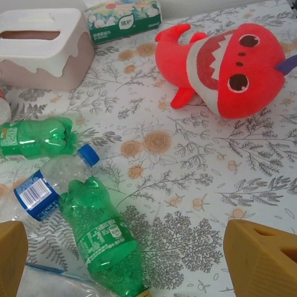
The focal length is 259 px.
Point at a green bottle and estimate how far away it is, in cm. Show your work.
Pixel: (100, 234)
Edge pixels: (79, 251), (127, 227)
Apparent span = √((127 - 79)² + (251 - 227)²) = 54 px
Physical span ≈ 5.7 cm
Depth = focal length · physical span / apparent span = 259 · 5.7 / 54 = 27.3 cm
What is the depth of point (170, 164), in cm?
35.8
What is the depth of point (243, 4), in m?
0.520
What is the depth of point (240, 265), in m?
0.082
